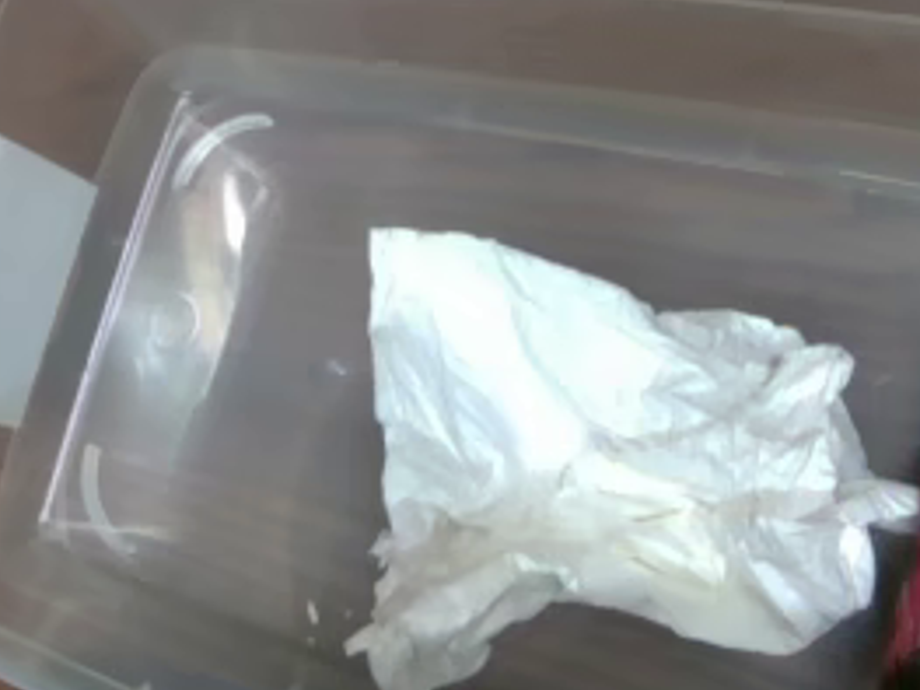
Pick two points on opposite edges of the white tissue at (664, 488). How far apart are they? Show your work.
Physical size ≈ 12.2 cm
Endpoints: (386, 472), (917, 504)
Apparent size = sqrt((917 - 386)^2 + (504 - 472)^2) = 532 px
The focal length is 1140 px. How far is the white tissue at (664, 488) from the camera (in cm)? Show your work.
Distance = focal length * physical size / apparent size = 1140 * 12.2 / 532 = 26.1 cm
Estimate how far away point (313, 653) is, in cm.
32.8
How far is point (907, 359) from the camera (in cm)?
28.0
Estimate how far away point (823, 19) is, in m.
0.226
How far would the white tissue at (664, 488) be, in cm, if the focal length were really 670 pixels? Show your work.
Distance = focal length * physical size / apparent size = 670 * 12.2 / 532 = 15.4 cm
